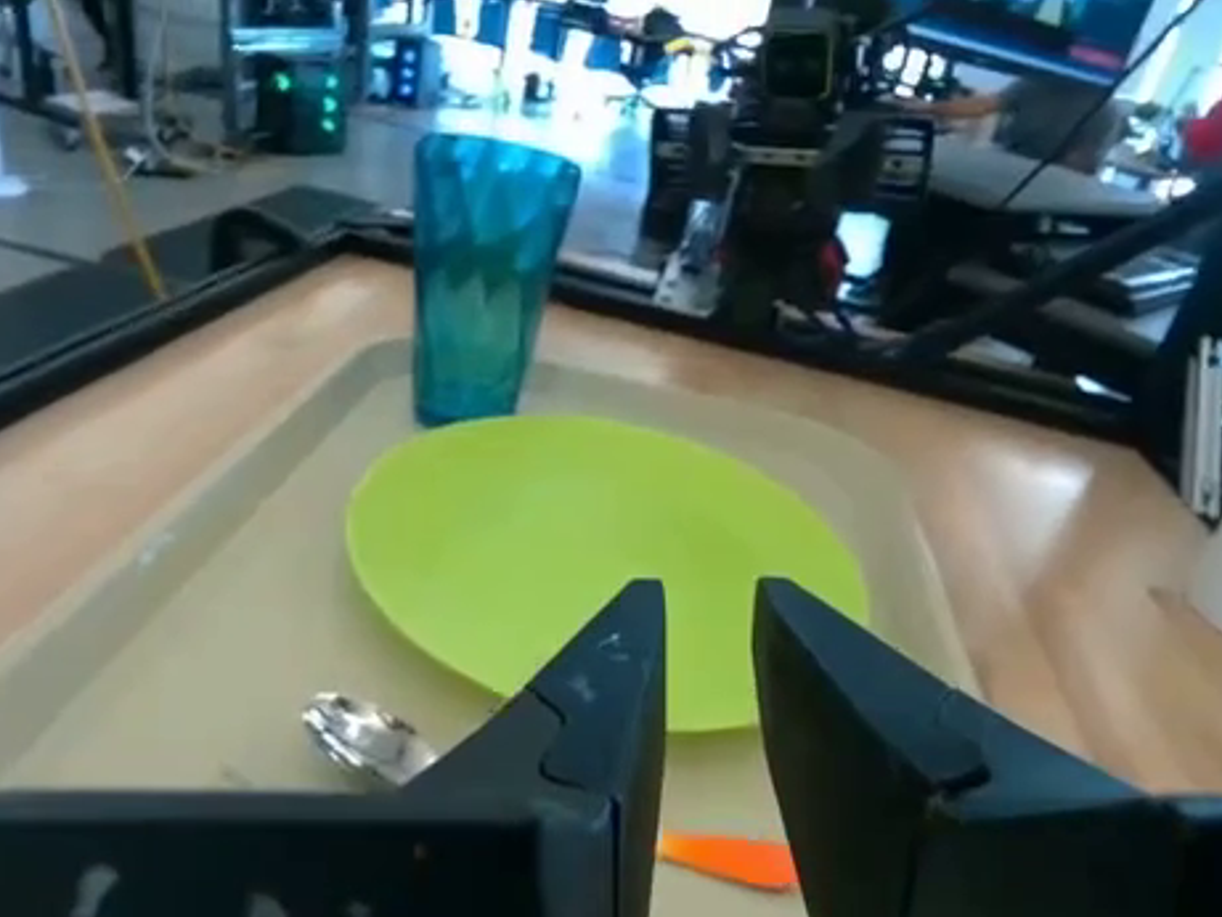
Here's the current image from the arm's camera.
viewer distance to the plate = 0.440 m
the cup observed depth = 0.439 m
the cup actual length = 0.152 m
